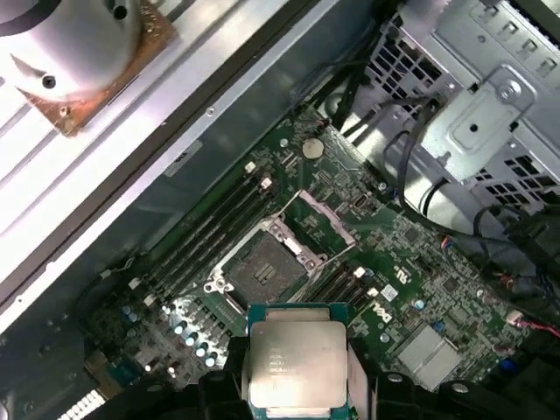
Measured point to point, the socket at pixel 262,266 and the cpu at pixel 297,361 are 6.8 inches apart.
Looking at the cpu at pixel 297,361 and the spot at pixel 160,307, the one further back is the spot at pixel 160,307.
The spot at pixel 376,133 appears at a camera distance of 13.5 inches.
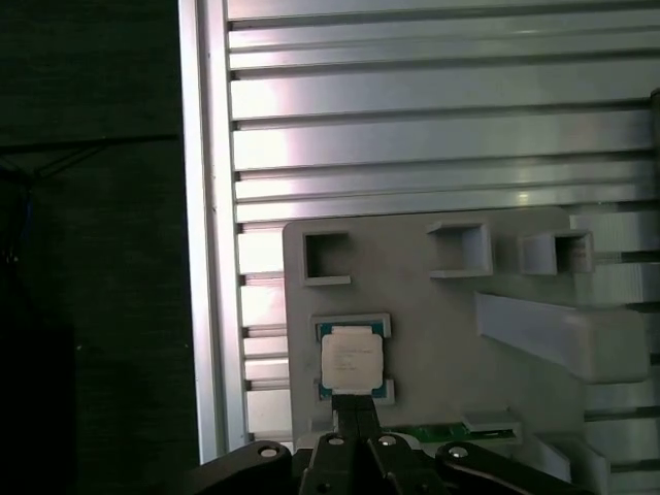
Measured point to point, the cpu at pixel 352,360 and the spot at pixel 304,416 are 2.3 inches apart.
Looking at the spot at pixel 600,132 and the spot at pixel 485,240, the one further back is the spot at pixel 600,132.
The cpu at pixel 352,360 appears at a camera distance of 11.3 inches.
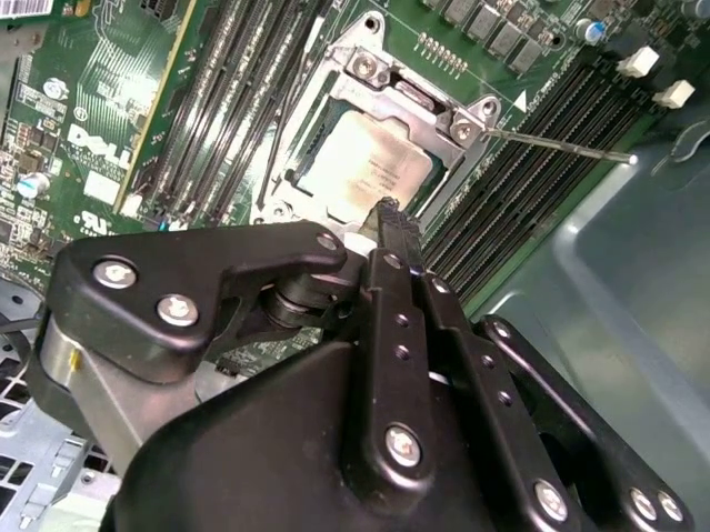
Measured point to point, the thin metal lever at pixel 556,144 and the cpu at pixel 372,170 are 3.0 inches apart.
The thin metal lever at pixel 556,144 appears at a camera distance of 7.1 inches.
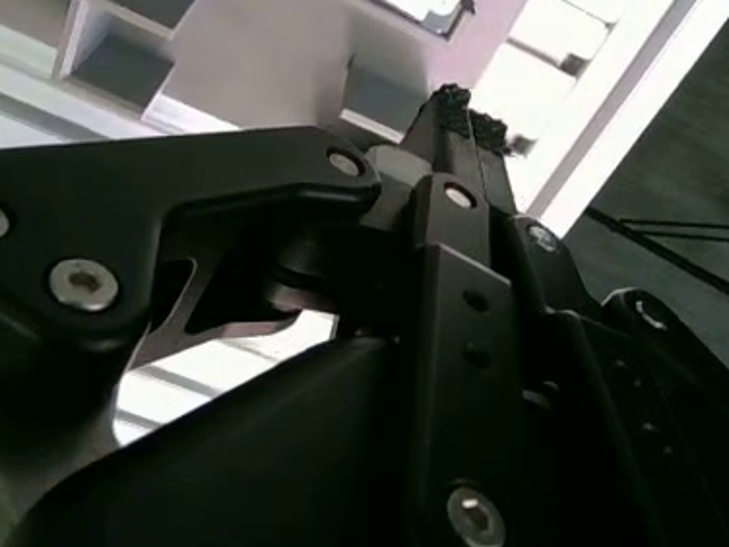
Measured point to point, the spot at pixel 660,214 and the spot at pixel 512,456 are 53.2 inches apart.
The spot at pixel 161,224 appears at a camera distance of 3.5 inches.
